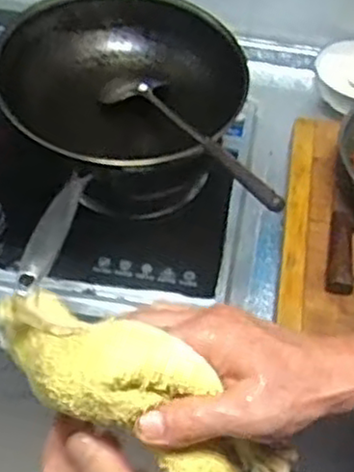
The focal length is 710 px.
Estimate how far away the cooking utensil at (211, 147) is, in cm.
88.2
